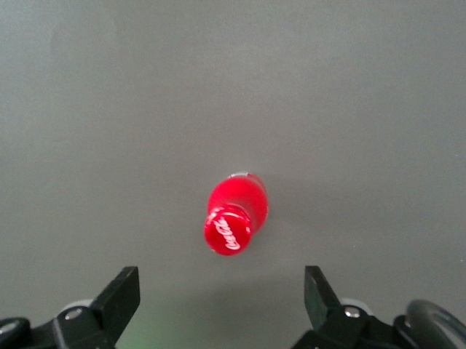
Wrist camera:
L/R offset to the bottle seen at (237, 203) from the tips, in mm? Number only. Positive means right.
+10
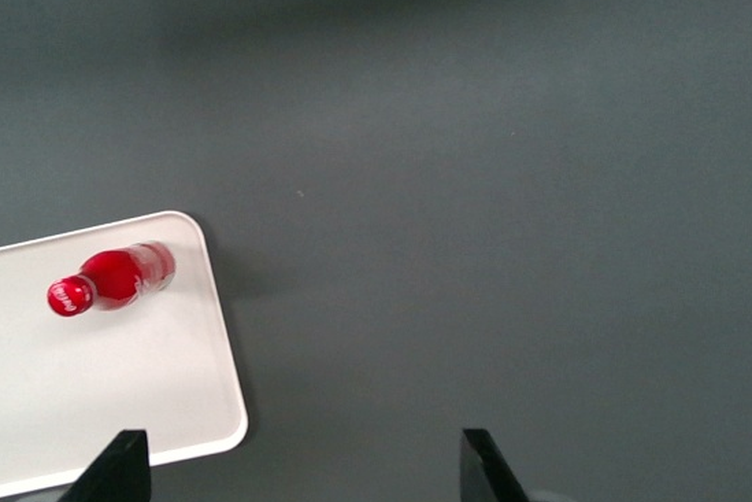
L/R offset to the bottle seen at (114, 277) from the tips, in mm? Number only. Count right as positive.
-171
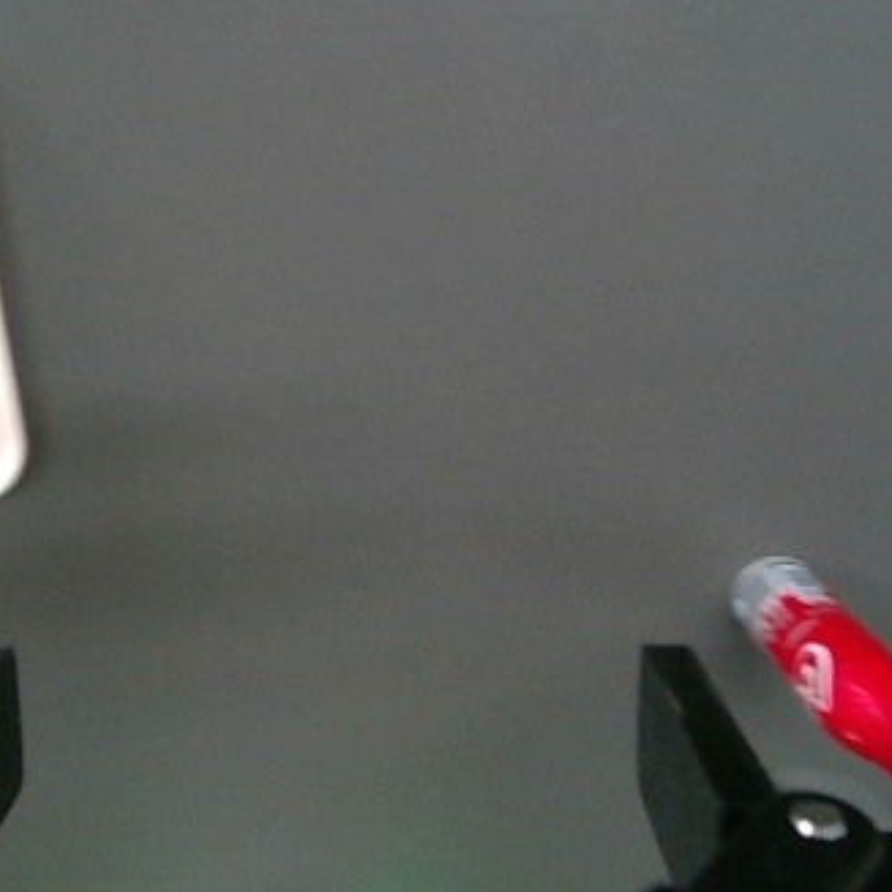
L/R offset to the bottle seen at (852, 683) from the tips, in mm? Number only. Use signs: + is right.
+235
